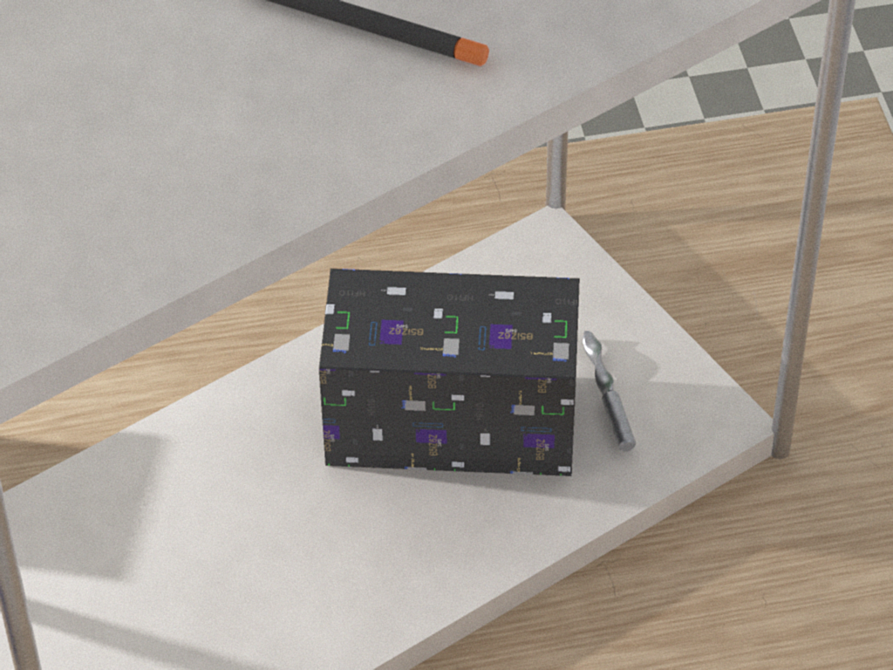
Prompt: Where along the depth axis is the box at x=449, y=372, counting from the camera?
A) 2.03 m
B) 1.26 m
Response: B) 1.26 m

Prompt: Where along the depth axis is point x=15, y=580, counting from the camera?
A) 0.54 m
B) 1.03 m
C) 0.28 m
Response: B) 1.03 m

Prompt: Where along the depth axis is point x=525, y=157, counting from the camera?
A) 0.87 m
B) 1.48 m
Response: B) 1.48 m

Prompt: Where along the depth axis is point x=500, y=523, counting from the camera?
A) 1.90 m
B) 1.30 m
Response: B) 1.30 m

